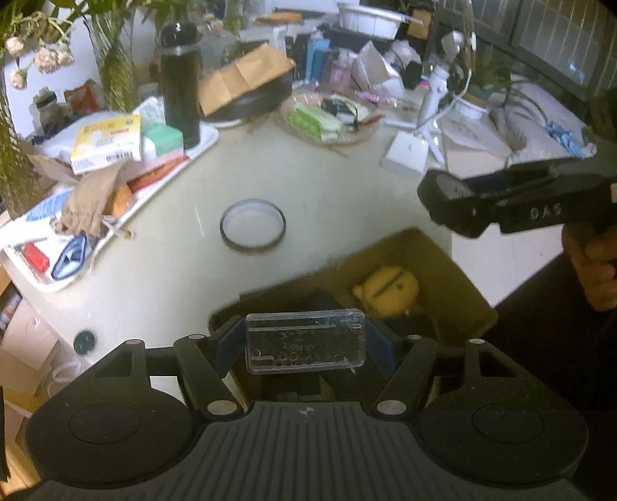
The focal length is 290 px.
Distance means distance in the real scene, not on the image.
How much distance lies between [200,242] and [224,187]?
0.119 metres

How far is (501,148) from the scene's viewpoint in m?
1.165

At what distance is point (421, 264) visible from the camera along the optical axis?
0.994 feet

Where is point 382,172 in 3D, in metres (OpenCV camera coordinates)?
(0.143, -0.158, 0.505)

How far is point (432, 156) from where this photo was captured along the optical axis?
58.1 centimetres

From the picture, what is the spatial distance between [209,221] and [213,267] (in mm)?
80

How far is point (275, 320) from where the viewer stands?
129 mm

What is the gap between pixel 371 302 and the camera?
277mm

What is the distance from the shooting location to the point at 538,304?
0.891 feet

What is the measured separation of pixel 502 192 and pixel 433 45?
1.410 m

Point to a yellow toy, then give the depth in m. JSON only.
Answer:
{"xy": [387, 292], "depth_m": 0.278}

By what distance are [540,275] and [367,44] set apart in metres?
0.750

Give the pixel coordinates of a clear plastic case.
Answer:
(305, 340)

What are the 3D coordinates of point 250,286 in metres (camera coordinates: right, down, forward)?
(-0.064, 0.034, 0.321)

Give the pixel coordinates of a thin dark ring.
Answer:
(253, 226)

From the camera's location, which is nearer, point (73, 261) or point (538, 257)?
point (73, 261)

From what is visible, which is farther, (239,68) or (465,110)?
(465,110)

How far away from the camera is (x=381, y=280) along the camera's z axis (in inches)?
11.43

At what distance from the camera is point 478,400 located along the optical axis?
0.180 ft

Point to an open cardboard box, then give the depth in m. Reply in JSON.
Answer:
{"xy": [458, 269], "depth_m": 0.262}

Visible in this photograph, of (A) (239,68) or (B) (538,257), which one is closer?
(A) (239,68)
